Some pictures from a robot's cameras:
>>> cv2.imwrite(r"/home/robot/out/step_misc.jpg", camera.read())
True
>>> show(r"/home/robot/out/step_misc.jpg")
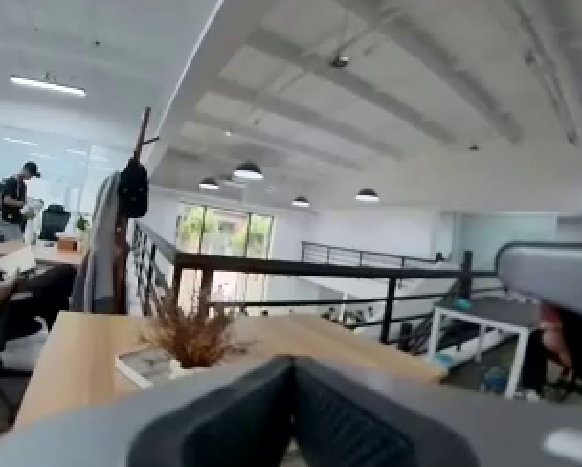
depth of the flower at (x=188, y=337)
~0.55 m
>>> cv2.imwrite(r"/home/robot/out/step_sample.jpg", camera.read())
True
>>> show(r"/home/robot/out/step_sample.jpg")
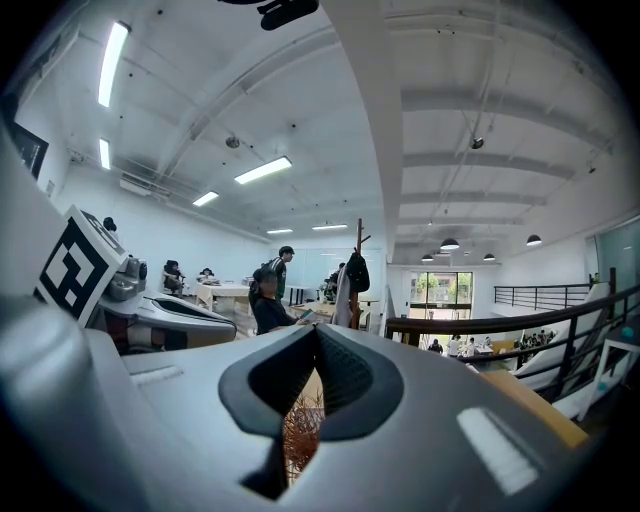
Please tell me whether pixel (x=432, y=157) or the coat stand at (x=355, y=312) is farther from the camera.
pixel (x=432, y=157)
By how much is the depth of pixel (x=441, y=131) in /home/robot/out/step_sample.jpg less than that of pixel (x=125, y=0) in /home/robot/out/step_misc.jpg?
0.77 m
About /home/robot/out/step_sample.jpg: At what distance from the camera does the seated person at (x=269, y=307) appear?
~1.29 m
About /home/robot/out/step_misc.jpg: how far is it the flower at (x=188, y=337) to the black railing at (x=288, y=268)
~1.06 m
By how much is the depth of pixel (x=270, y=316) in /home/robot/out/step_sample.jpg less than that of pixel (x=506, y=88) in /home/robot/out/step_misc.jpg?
2.17 m
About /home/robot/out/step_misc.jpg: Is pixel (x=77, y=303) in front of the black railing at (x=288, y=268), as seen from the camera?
yes
